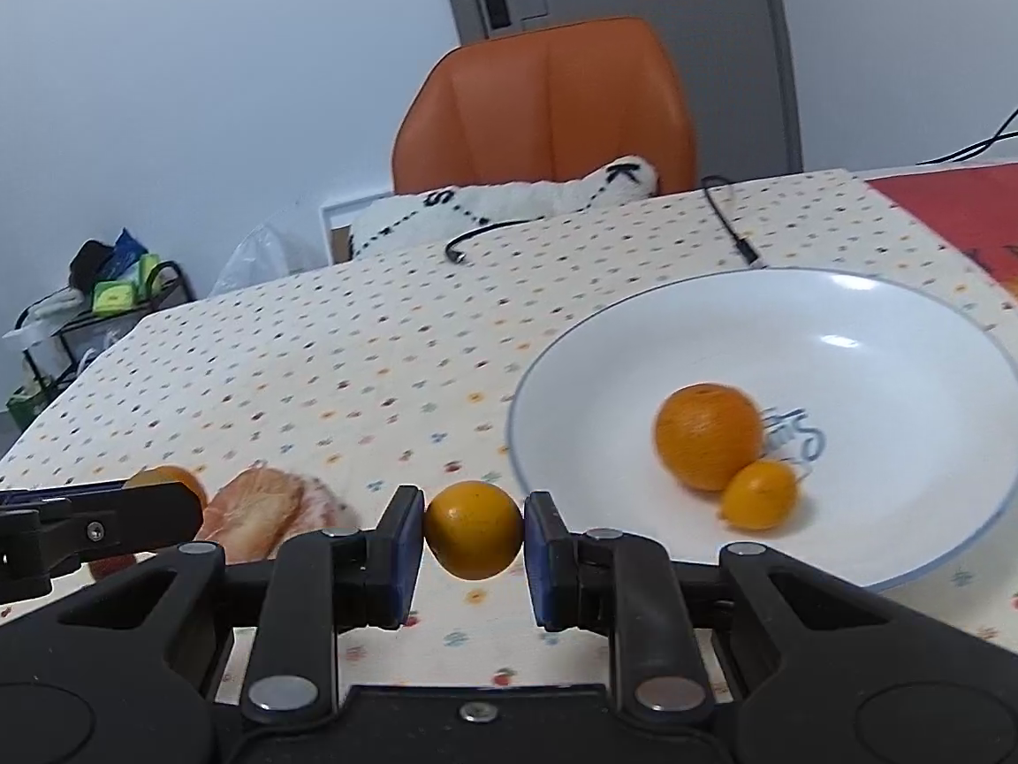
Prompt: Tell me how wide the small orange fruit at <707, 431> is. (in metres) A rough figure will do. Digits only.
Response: 0.04

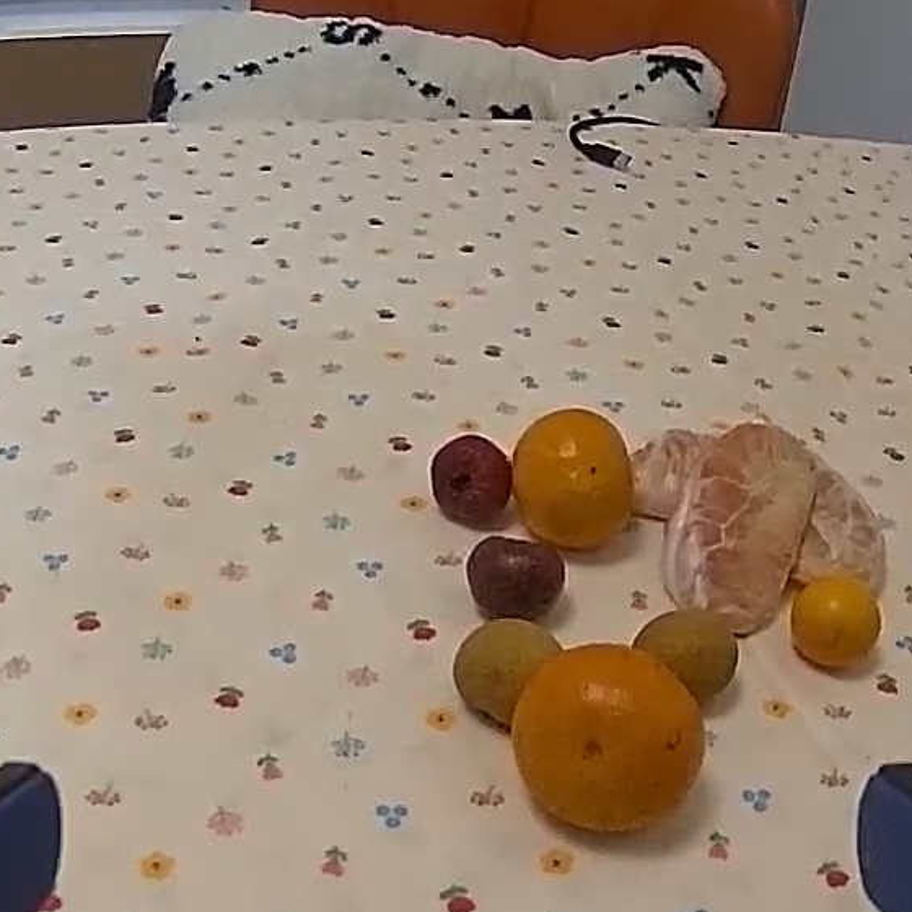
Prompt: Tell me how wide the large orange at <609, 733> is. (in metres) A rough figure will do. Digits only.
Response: 0.04

